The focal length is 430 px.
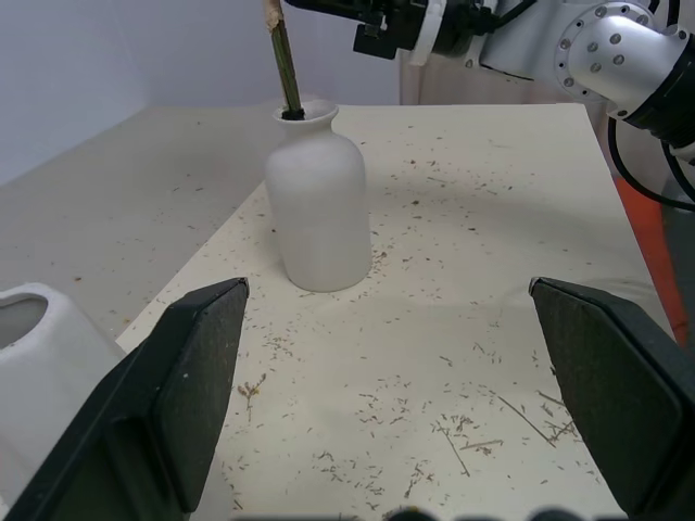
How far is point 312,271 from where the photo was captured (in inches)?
12.90

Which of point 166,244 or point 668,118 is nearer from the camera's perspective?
point 668,118

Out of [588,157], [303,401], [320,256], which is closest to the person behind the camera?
[303,401]

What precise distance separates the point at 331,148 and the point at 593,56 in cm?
16.8

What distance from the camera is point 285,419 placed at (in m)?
0.253

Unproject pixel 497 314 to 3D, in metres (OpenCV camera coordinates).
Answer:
(0.107, 0.035, 0.304)

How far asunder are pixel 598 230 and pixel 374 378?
0.249m

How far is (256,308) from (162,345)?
26.9cm

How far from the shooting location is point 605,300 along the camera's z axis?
3.12 inches

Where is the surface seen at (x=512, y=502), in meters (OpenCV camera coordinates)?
(0.079, 0.114, 0.203)

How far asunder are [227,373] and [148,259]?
1.169 feet

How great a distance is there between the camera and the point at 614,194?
16.43 inches

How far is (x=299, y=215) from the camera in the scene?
298mm

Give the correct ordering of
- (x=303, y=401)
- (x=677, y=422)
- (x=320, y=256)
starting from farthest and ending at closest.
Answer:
1. (x=320, y=256)
2. (x=303, y=401)
3. (x=677, y=422)

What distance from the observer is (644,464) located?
0.066 m

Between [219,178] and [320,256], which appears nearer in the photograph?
[320,256]

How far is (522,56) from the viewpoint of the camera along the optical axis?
0.895 ft

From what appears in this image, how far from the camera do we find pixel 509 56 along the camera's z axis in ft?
0.907

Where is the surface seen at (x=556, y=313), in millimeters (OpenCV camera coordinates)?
(44, 10, 90)

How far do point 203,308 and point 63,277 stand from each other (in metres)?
0.394

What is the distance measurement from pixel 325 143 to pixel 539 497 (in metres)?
0.235

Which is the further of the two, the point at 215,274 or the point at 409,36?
the point at 215,274

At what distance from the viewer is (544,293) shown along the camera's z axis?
95 millimetres
